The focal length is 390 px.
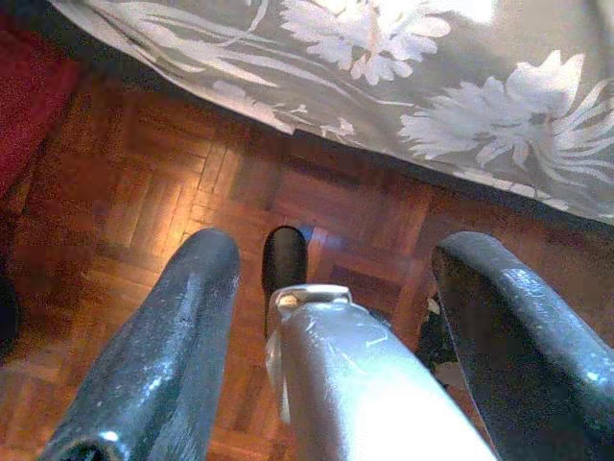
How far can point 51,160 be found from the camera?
0.620 m

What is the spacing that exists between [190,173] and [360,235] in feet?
0.988

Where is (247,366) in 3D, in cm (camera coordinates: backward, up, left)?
(-66.7, -23.4, 10.3)

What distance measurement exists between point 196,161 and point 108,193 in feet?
0.495

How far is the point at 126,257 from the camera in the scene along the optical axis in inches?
25.12

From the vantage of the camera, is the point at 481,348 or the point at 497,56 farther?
the point at 497,56

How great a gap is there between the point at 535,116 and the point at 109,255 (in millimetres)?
620

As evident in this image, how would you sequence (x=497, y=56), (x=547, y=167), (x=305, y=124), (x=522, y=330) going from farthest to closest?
(x=305, y=124) → (x=547, y=167) → (x=497, y=56) → (x=522, y=330)

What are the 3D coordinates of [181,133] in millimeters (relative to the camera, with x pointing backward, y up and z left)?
(-628, 158, 204)

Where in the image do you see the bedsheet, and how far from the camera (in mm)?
(460, 107), 303 mm

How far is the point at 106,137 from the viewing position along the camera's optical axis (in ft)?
2.040

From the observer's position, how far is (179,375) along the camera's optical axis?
5.8cm

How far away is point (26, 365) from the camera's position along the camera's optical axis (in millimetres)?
639

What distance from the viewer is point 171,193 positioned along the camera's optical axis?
2.086ft

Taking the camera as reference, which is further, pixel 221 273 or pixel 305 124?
pixel 305 124

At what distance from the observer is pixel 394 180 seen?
660 mm

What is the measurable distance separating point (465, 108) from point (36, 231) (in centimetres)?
65.9

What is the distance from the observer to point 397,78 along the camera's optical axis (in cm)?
28.6
